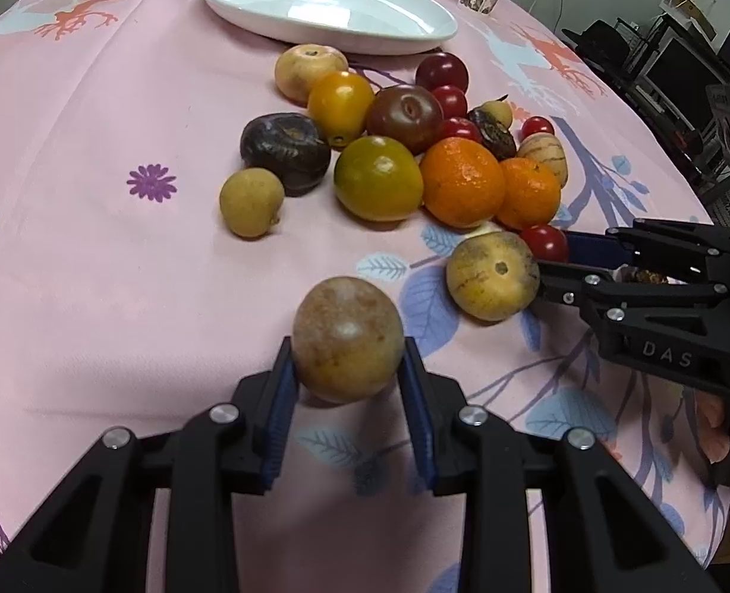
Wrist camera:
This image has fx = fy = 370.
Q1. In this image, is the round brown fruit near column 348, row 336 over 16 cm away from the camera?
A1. no

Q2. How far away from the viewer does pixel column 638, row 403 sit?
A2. approx. 16.5 cm

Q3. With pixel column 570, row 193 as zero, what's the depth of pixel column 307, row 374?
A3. approx. -13.7 cm

